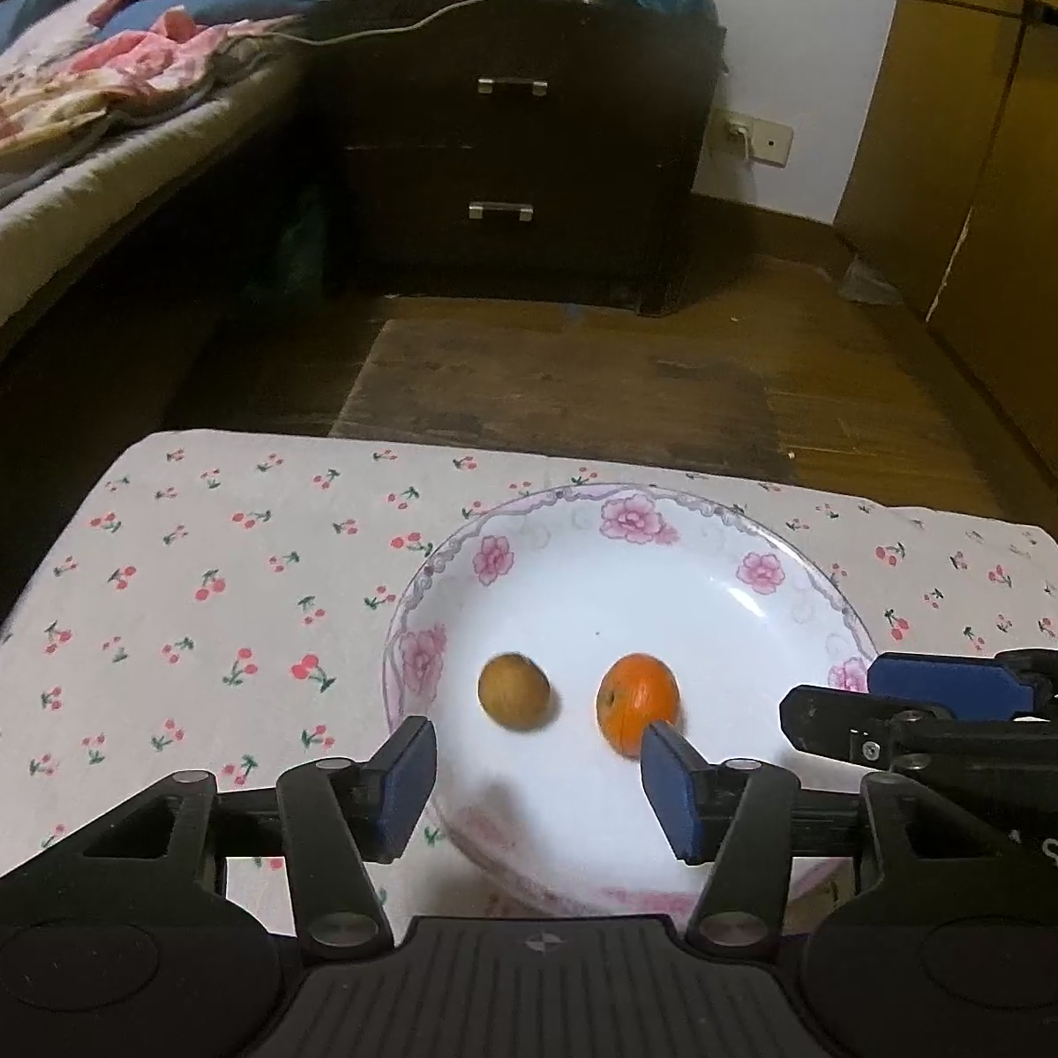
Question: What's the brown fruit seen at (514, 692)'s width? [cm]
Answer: 2.6 cm, roughly.

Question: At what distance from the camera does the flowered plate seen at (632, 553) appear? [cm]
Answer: The camera is 28.9 cm from the flowered plate seen at (632, 553).

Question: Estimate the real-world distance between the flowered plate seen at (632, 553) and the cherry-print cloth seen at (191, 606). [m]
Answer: The distance is about 0.197 m.

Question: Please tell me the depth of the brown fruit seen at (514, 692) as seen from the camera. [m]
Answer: Estimated at 0.228 m.

